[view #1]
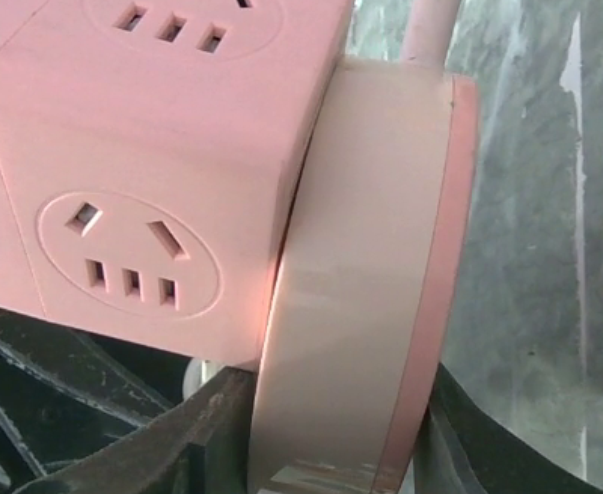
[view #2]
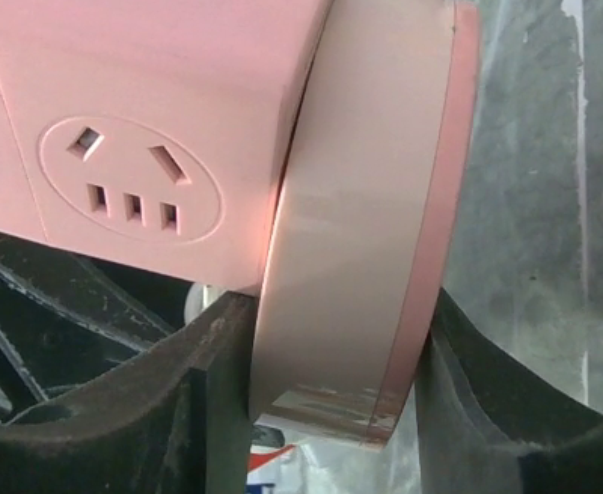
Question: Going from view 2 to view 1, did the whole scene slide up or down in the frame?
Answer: Down

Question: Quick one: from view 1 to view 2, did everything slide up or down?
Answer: Up

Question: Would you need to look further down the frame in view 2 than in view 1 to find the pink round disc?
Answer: No

